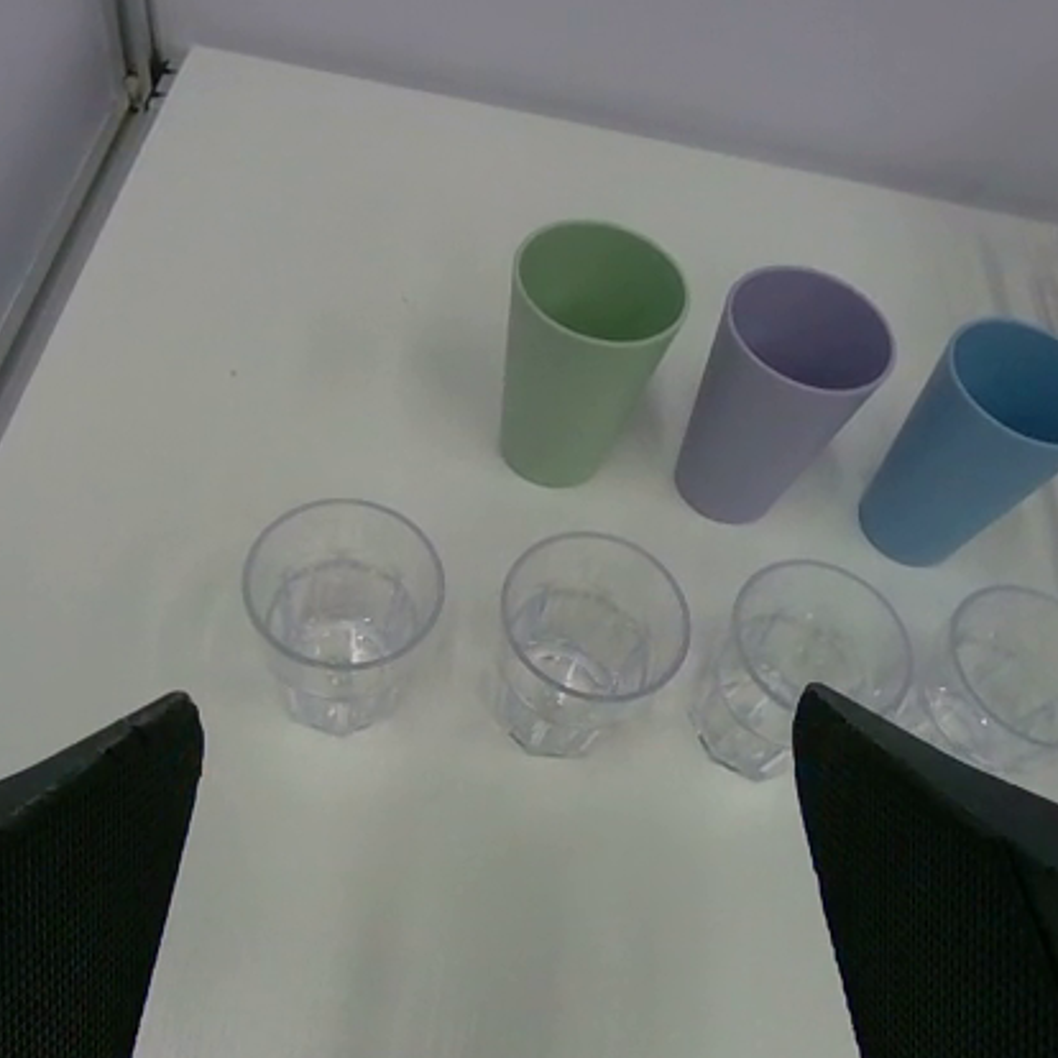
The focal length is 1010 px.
Compared with the lavender tumbler @ x=801, y=348, the blue tumbler @ x=1005, y=387 sits to the right in the photo.
To reach the mint green cup @ x=596, y=310, the lavender tumbler @ x=801, y=348 would have to move horizontally in the image, toward the left.
